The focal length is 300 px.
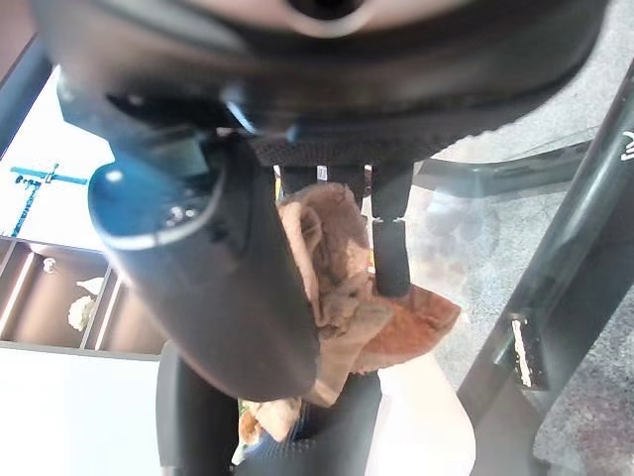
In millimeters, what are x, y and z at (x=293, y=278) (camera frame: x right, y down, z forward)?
(-6, 7, 72)

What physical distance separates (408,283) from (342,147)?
71 millimetres

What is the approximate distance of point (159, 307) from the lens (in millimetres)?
62

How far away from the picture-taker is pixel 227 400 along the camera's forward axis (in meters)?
0.133

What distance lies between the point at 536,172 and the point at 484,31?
658mm

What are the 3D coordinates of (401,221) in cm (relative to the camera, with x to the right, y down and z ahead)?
(3.5, -1.1, 12.3)

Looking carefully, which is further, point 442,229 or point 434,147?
point 442,229

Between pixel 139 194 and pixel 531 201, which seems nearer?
pixel 139 194

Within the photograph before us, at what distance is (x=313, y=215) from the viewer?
95 mm

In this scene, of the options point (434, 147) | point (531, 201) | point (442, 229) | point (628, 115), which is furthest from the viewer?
point (442, 229)

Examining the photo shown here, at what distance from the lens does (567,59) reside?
1.97 inches

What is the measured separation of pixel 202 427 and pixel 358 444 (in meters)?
0.069

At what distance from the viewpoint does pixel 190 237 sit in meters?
0.054

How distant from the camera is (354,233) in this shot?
100 millimetres

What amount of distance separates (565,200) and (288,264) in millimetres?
262

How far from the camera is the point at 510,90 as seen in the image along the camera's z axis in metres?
0.054

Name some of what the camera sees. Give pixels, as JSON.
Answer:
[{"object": "cloth", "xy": [347, 298]}]

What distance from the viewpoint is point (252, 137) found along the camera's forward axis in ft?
0.201
